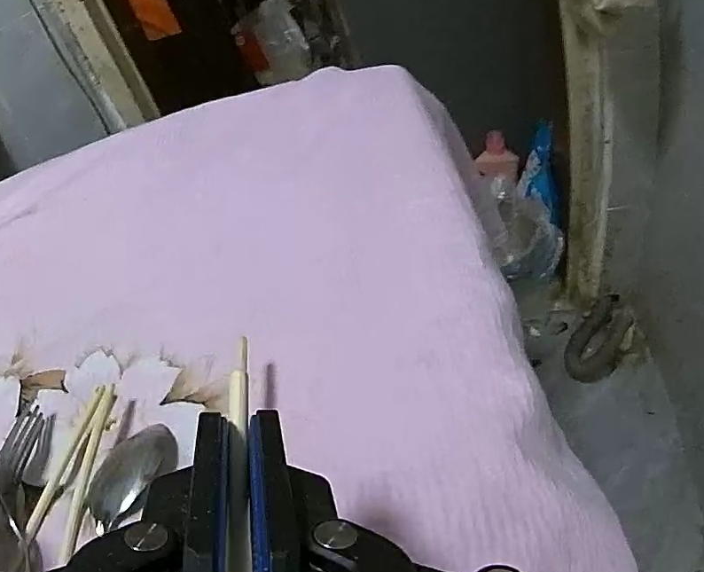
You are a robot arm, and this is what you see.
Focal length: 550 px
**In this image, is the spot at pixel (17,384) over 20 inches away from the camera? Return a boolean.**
false

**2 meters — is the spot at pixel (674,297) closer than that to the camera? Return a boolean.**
true

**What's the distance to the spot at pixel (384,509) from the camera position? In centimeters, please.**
The distance from the camera to the spot at pixel (384,509) is 18.3 centimeters.

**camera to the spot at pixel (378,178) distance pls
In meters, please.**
From where the picture was taken, the spot at pixel (378,178) is about 0.329 meters away.

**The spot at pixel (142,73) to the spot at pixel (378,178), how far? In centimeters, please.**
As the crow flies, the spot at pixel (142,73) to the spot at pixel (378,178) is 63.0 centimeters.

